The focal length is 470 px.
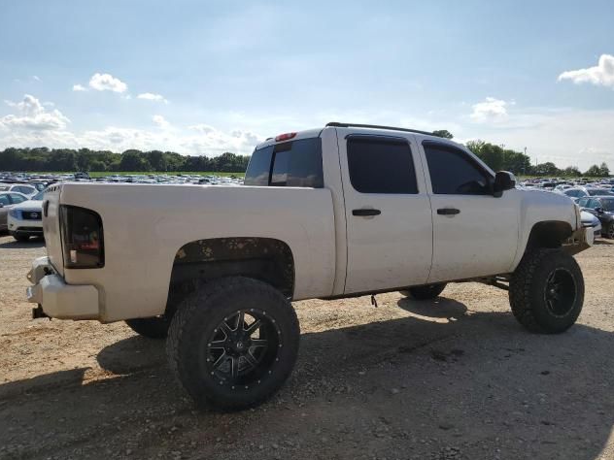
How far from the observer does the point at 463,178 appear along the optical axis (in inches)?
187

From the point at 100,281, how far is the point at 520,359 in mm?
3751

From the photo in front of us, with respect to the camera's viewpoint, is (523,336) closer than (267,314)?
No

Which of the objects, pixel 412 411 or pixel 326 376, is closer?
pixel 412 411

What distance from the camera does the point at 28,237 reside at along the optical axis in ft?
43.6

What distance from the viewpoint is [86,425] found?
124 inches

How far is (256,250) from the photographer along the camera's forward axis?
3674 mm

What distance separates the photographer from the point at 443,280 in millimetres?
4561

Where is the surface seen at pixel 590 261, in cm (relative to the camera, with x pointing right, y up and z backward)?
(638, -71, -1062)

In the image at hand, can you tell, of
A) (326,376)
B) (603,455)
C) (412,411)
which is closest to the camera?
(603,455)

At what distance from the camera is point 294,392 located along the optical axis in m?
3.70

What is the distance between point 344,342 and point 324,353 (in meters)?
0.42

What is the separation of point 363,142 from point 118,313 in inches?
96.3

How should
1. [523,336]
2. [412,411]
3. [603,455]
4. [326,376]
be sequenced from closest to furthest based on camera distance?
[603,455] < [412,411] < [326,376] < [523,336]

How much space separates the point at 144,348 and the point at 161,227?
2.08m

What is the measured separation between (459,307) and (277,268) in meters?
3.56

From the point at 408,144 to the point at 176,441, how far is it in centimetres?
315

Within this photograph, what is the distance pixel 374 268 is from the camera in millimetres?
3960

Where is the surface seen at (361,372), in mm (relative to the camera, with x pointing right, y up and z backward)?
(480, -1244, -4122)

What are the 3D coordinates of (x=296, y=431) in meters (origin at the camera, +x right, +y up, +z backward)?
(-0.07, -1.33, -3.12)

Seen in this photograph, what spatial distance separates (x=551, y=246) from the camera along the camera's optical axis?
5800mm

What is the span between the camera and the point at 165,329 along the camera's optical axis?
4814 millimetres

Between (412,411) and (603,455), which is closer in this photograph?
(603,455)
